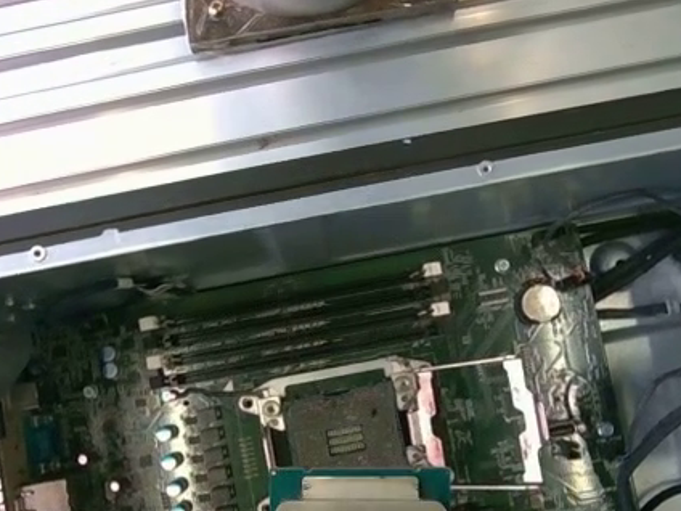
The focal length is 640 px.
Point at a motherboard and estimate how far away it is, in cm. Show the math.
Location: (124, 492)
Endpoints: (19, 496), (617, 425)
Size in pixels = sqrt((617 - 19)**2 + (496 - 425)**2) = 602 px
True size ~ 30.2 cm
Distance from the camera = focal length * true size / size in pixels = 640 * 30.2 / 602 = 32.1 cm
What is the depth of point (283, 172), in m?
0.193
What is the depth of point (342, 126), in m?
0.367
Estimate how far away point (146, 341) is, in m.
0.323
